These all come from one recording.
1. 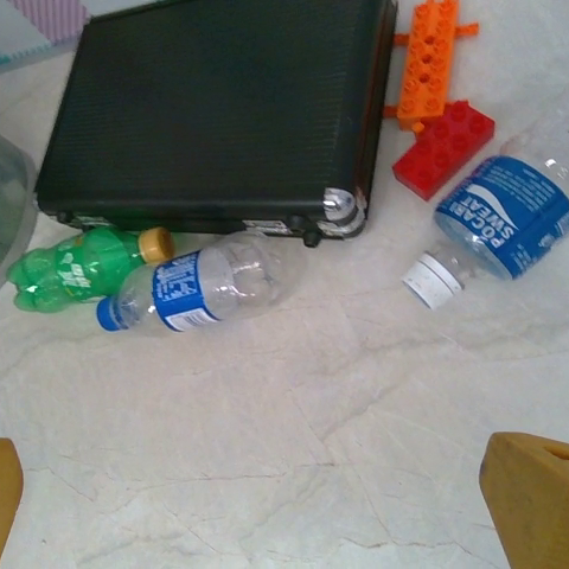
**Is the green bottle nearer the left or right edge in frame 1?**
left

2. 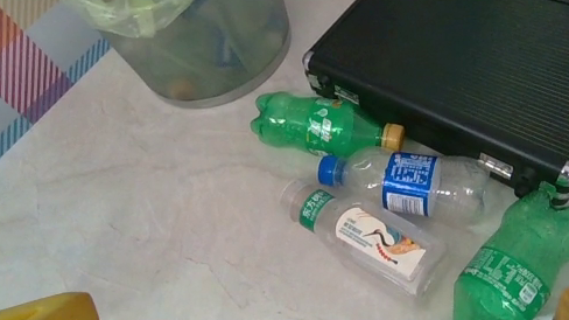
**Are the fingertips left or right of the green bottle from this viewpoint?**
left

